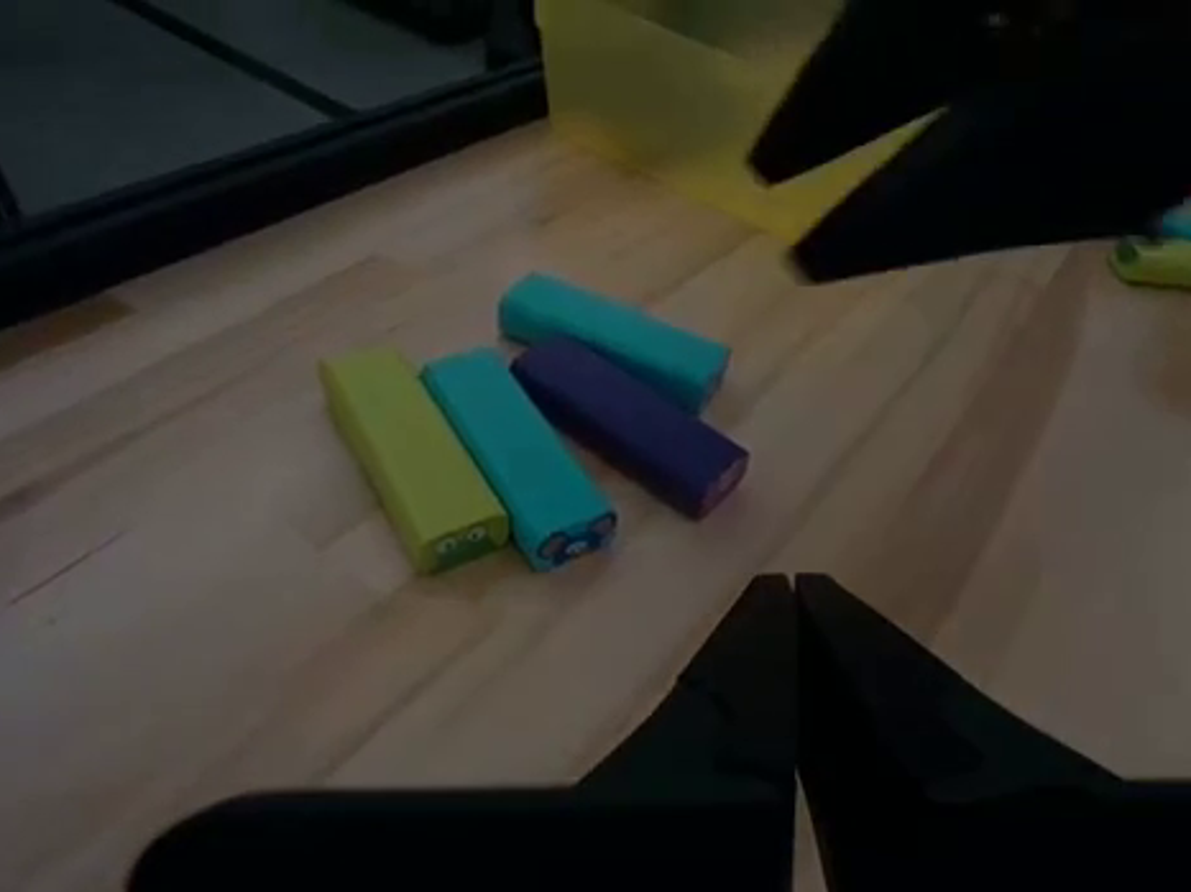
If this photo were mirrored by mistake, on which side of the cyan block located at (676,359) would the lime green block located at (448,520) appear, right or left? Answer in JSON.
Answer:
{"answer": "right"}
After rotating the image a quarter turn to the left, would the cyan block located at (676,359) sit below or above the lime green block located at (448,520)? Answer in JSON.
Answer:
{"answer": "above"}
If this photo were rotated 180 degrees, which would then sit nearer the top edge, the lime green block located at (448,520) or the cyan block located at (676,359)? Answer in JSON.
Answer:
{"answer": "the lime green block"}
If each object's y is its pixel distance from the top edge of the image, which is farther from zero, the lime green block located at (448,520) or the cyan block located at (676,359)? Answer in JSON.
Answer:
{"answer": "the lime green block"}
